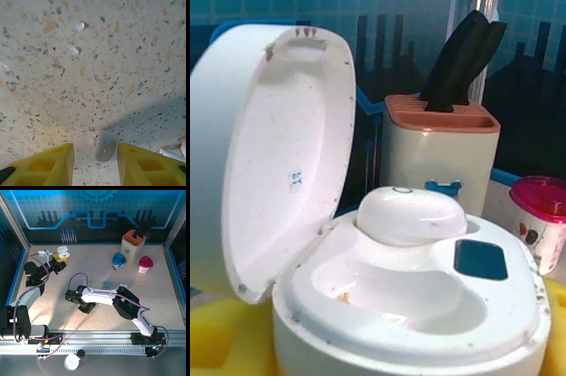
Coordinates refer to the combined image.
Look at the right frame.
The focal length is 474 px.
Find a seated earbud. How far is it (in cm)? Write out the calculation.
Position in the image: (410, 212)
Edges: (357, 212), (467, 223)
Span in the image = √((467 − 357)² + (223 − 212)²) = 111 px
Actual span ≈ 2.0 cm
Depth = focal length × actual span ÷ span in the image = 474 × 2.0 ÷ 111 = 8.5 cm
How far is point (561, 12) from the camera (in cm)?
83.4
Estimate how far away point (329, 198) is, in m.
0.098
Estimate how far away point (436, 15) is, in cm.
82.9
